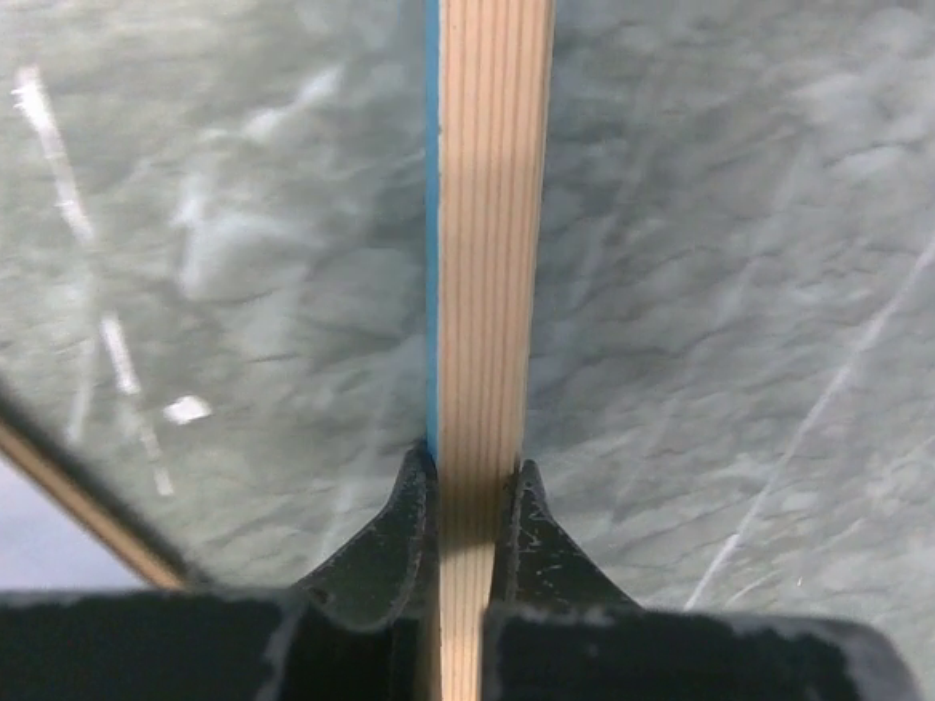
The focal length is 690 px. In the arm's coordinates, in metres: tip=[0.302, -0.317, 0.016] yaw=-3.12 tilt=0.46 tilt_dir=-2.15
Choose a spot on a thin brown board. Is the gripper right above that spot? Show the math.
Thin brown board: at (493, 32)
Where the gripper would land: (479, 454)
Gap right in the image ≈ -0.002 m
Gap up in the image ≈ 0.085 m
Image right, in the arm's axes = (cos(yaw), sin(yaw)) = (cos(-3.12), sin(-3.12)) = (-1.000, -0.022)
Image up, in the arm's axes = (-sin(yaw), cos(yaw)) = (0.022, -1.000)
Move = gap right × image right + gap up × image up = -0.002 × (-1.000, -0.022) + 0.085 × (0.022, -1.000) = (0.004, -0.085) m
New position = tip + move = (0.302, -0.317) + (0.004, -0.085) = (0.306, -0.402) m
Distance to move = √(0.004² + (-0.085)²) = 0.085 m
Lined up (within 0.02 m)? 0.085 ≥ 0.02, so no
